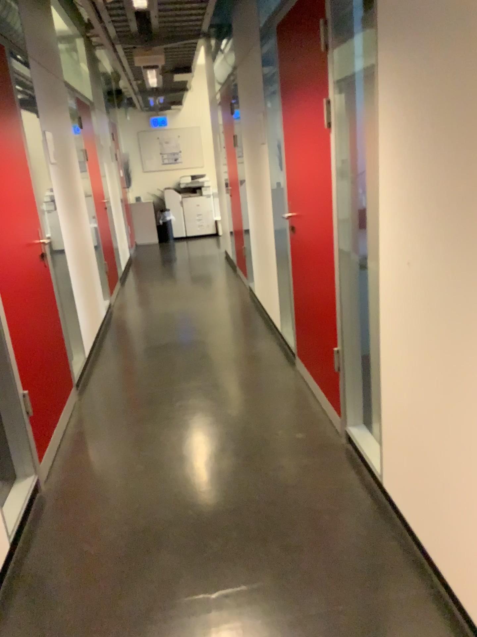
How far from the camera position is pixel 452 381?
1444 millimetres

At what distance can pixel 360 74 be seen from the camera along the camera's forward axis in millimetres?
2084

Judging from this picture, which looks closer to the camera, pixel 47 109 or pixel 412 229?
pixel 412 229

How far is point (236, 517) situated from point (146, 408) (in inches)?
47.6

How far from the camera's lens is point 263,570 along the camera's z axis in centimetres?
188

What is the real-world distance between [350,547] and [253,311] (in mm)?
3175

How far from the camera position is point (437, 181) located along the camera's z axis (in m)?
1.39

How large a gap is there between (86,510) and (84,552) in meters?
0.27

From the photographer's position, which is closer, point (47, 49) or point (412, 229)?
point (412, 229)

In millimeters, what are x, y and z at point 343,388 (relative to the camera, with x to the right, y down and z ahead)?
(545, 396, 2697)

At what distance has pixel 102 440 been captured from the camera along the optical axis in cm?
289

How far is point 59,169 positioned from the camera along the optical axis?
3.76 metres

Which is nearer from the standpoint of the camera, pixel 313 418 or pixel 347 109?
pixel 347 109

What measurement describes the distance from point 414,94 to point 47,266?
248 centimetres

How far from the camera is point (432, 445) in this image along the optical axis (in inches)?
63.5

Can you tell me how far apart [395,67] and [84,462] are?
2261 millimetres

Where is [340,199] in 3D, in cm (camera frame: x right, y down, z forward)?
(47, -51, 237)

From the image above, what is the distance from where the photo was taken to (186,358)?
3.94 m

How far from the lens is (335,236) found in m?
2.48

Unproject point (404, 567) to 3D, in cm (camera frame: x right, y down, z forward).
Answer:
(58, 89, 181)

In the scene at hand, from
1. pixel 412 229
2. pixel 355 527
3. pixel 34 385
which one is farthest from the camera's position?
pixel 34 385

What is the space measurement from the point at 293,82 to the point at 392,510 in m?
2.13

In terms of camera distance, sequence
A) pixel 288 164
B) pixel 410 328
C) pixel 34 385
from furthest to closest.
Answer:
pixel 288 164 → pixel 34 385 → pixel 410 328
